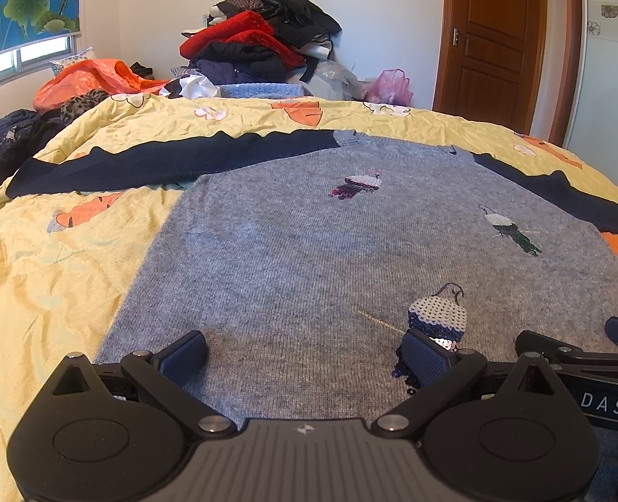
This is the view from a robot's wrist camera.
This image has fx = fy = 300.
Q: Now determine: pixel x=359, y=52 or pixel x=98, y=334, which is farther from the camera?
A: pixel x=359, y=52
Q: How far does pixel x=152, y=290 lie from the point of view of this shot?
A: 6 inches
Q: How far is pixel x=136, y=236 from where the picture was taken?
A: 8 inches
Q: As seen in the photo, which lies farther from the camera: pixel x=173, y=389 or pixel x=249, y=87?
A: pixel x=249, y=87
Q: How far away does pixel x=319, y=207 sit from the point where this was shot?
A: 9 inches
